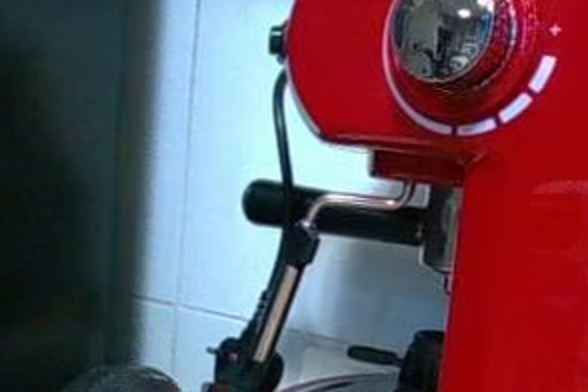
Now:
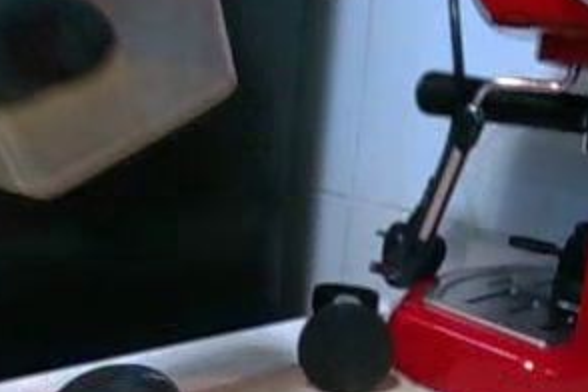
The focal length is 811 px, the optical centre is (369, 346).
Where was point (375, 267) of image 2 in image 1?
[207, 388]
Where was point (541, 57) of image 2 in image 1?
[374, 172]
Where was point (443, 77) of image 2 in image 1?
[271, 186]
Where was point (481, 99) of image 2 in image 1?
[314, 214]
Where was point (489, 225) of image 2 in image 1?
[324, 331]
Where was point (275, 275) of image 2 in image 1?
out of view
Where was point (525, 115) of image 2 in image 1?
[359, 227]
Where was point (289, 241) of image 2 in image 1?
[109, 353]
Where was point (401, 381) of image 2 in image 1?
out of view
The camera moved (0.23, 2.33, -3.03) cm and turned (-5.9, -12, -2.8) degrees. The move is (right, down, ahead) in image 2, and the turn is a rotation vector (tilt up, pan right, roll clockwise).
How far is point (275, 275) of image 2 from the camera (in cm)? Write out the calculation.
Same point in image 1: out of view, so can't triangulate
Estimated depth ≈ 73.3 cm
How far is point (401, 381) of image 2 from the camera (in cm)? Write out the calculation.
Same point in image 1: out of view, so can't triangulate
Estimated depth ≈ 44.3 cm
